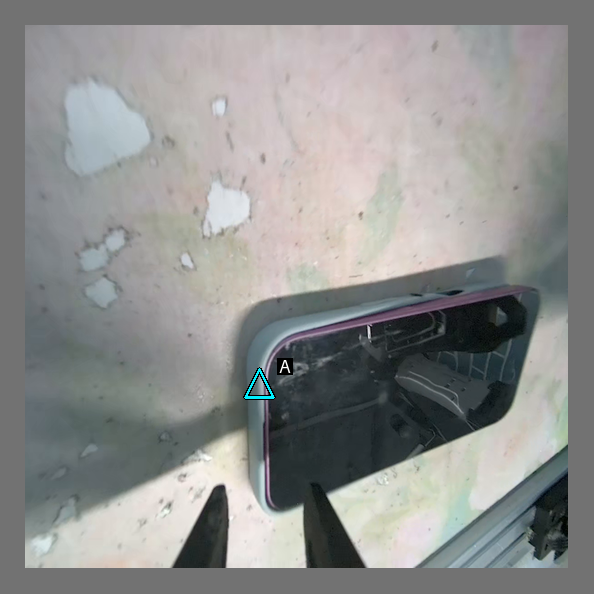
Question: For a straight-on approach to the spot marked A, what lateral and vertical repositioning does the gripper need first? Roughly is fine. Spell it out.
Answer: Left by zero inches, up by one inch.

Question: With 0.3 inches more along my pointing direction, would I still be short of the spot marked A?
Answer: Yes.

